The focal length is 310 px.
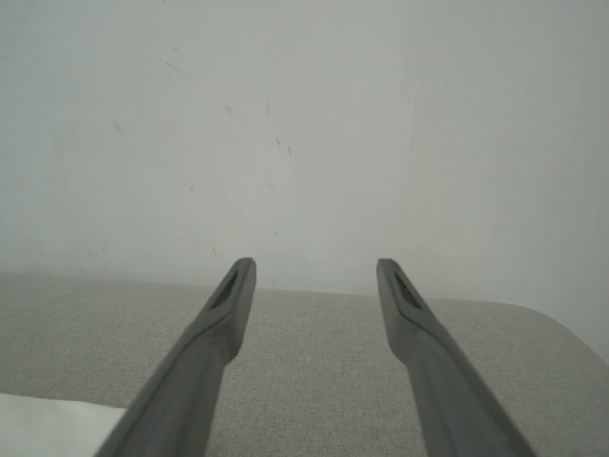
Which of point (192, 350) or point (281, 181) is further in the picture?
point (281, 181)

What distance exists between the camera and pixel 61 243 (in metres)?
0.668

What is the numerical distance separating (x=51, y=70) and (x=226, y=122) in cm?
31.3

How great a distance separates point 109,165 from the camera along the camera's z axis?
58.8 cm

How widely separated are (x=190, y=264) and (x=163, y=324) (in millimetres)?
298

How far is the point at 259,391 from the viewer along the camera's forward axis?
0.278 meters

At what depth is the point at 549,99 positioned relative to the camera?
0.462m

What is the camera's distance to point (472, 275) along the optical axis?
0.591 metres

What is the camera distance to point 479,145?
19.77 inches

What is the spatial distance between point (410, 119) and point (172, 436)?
533 millimetres

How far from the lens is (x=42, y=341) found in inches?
13.36

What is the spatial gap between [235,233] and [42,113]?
406 millimetres

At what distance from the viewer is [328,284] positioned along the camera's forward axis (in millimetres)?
636

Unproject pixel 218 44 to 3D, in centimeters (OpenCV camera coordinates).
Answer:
(-13.6, -29.1, 49.3)

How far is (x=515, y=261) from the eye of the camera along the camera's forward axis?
0.569 meters

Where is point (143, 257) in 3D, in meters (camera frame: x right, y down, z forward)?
(-0.335, 0.060, 0.660)

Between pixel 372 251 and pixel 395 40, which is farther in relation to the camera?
pixel 372 251

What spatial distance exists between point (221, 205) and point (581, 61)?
636 mm

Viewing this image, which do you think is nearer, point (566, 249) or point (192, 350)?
point (192, 350)

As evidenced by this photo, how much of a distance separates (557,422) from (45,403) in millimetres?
437

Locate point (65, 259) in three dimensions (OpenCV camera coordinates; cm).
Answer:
(-51.7, 6.6, 68.3)
